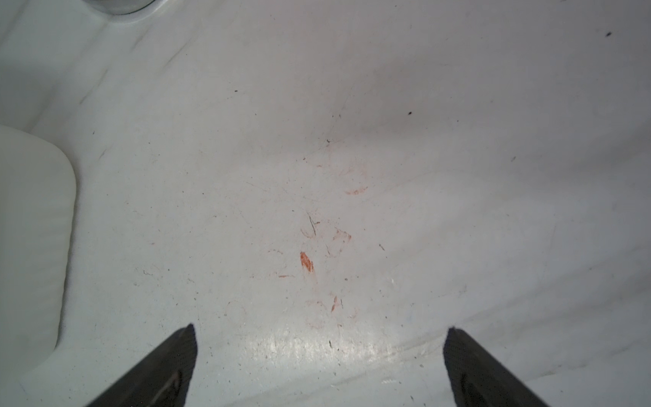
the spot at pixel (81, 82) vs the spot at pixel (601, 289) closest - the spot at pixel (601, 289)
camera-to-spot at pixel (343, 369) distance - 197 mm
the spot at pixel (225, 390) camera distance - 223 mm
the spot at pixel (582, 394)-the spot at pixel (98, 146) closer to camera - the spot at pixel (582, 394)
